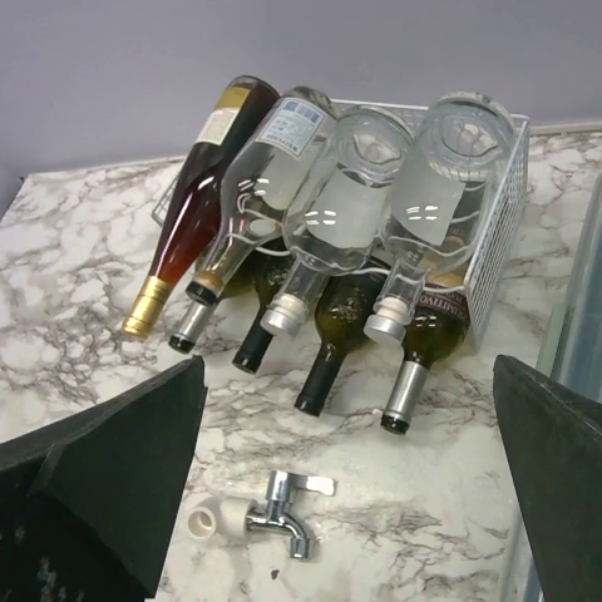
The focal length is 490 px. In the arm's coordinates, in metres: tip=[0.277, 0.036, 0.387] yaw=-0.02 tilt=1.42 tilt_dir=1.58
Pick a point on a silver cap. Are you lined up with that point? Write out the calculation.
Silver cap: pixel (385, 331)
Where the gripper would land if lowered vertically: (455, 525)
Error right in the image ≈ -0.027 m
Error up in the image ≈ 0.122 m
Image right, in the arm's axes = (cos(yaw), sin(yaw)) = (cos(-0.02), sin(-0.02)) = (1.000, -0.020)
Image up, in the arm's axes = (-sin(yaw), cos(yaw)) = (0.020, 1.000)
Move = error right × image right + error up × image up = -0.027 × (1.000, -0.020) + 0.122 × (0.020, 1.000) = (-0.025, 0.123) m
Goal = tip + move = (0.277, 0.036) + (-0.025, 0.123) = (0.252, 0.159) m
Length of the move = √((-0.025)² + 0.123²) = 0.126 m
Lined up (within 0.02 m)? 0.126 ≥ 0.02, so no
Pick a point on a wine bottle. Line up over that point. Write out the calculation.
Wine bottle: pixel (191, 225)
Where the gripper would land if lowered vertically: (455, 525)
Error right in the image ≈ -0.235 m
Error up in the image ≈ 0.283 m
Image right, in the arm's axes = (cos(yaw), sin(yaw)) = (cos(-0.02), sin(-0.02)) = (1.000, -0.020)
Image up, in the arm's axes = (-sin(yaw), cos(yaw)) = (0.020, 1.000)
Move = error right × image right + error up × image up = -0.235 × (1.000, -0.020) + 0.283 × (0.020, 1.000) = (-0.229, 0.288) m
Goal = tip + move = (0.277, 0.036) + (-0.229, 0.288) = (0.048, 0.324) m
Length of the move = √((-0.229)² + 0.288²) = 0.368 m
Lined up already (within 0.02 m)? 0.368 ≥ 0.02, so no
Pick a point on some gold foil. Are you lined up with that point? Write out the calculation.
Gold foil: pixel (154, 291)
Where the gripper would land if lowered vertically: (455, 525)
Error right in the image ≈ -0.271 m
Error up in the image ≈ 0.215 m
Image right, in the arm's axes = (cos(yaw), sin(yaw)) = (cos(-0.02), sin(-0.02)) = (1.000, -0.020)
Image up, in the arm's axes = (-sin(yaw), cos(yaw)) = (0.020, 1.000)
Move = error right × image right + error up × image up = -0.271 × (1.000, -0.020) + 0.215 × (0.020, 1.000) = (-0.267, 0.220) m
Goal = tip + move = (0.277, 0.036) + (-0.267, 0.220) = (0.010, 0.256) m
Length of the move = √((-0.267)² + 0.220²) = 0.346 m
Lined up (within 0.02 m)? 0.346 ≥ 0.02, so no
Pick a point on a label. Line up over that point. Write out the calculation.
Label: pixel (296, 119)
Where the gripper would land if lowered vertically: (455, 525)
Error right in the image ≈ -0.106 m
Error up in the image ≈ 0.364 m
Image right, in the arm's axes = (cos(yaw), sin(yaw)) = (cos(-0.02), sin(-0.02)) = (1.000, -0.020)
Image up, in the arm's axes = (-sin(yaw), cos(yaw)) = (0.020, 1.000)
Move = error right × image right + error up × image up = -0.106 × (1.000, -0.020) + 0.364 × (0.020, 1.000) = (-0.099, 0.366) m
Goal = tip + move = (0.277, 0.036) + (-0.099, 0.366) = (0.178, 0.402) m
Length of the move = √((-0.099)² + 0.366²) = 0.379 m
Lined up already (within 0.02 m)? 0.379 ≥ 0.02, so no
